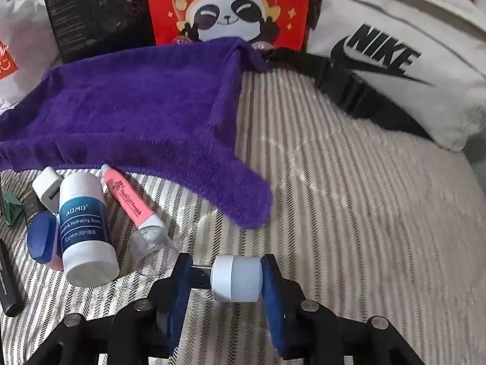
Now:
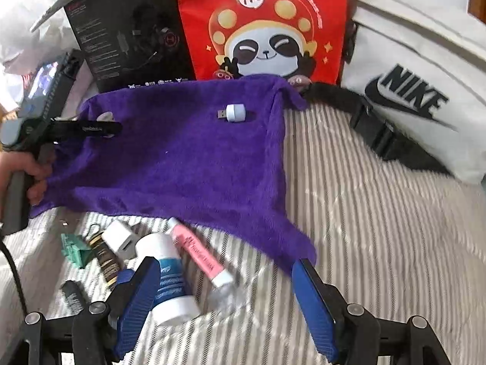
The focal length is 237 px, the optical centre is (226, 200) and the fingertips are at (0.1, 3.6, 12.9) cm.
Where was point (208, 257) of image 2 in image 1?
[138, 201]
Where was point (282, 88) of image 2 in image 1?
[240, 47]
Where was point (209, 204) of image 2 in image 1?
[142, 135]
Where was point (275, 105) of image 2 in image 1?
[231, 58]
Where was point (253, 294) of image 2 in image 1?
[191, 248]
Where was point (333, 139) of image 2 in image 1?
[295, 96]
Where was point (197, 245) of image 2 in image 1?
[127, 189]
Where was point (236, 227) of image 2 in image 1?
[174, 167]
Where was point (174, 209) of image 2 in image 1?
[107, 148]
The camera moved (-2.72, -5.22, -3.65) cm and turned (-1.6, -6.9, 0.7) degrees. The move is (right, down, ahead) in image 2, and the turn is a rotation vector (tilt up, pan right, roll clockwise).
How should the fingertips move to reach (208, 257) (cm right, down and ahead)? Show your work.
Match in image 1: (138, 201)
Lens distortion: small
Without the rotation = (138, 201) rotated by (1.6, 6.9, -0.7) degrees = (169, 195)
Shift in y = 195 - 257 = -62 px
Pixels from centre = 195 - 200 = -5 px
Depth = (focal length * move down - pixels from centre * move ahead) / shift = (237 * (-5.22) - (-5) * (-3.65)) / (-62) = (-1237.14 - 18.25) / (-62) = -1255.39 / (-62) = 20.2 cm
Right of the camera = (x - centre x) * depth / focal length = (208 - 226) * 20.2 / 237 = -1.5 cm
Down from the camera = (y - centre y) * depth / focal length = (257 - 200) * 20.2 / 237 = 4.9 cm
From the fingertips = (right, down, depth) - fingertips = (-1.5, 4.9, 20.2) - (0.1, 3.6, 12.9) = (-1.6, 1.3, 7.3) cm
Would closing now pinch that exact spot? no
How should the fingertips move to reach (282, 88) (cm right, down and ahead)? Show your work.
Match in image 1: (240, 47)
Lens distortion: too large to triangulate
Depth ≈ 27.5 cm
Right of the camera ≈ 7.1 cm
Down from the camera ≈ -14.2 cm
From the fingertips = (right, down, depth) - fingertips = (7.1, -14.2, 27.5) - (0.1, 3.6, 12.9) = (7.0, -17.8, 14.6) cm
Would closing now pinch that exact spot? no
